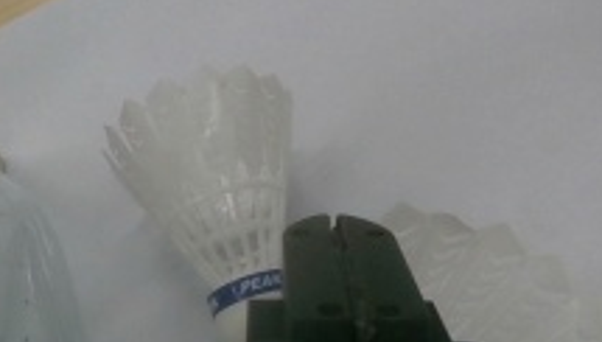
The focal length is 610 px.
The depth at the spot at pixel <317, 234> is 11.9 cm.
The distance of the spot at pixel <65, 4> from the spot at pixel <133, 155> is about 17.5 cm.
In terms of distance to the camera, between the spot at pixel <133, 155> and the spot at pixel <51, 130> the larger belongs to the spot at pixel <51, 130>.
Going straight from the spot at pixel <499, 287> to the spot at pixel <51, 130> covers 19.0 cm.
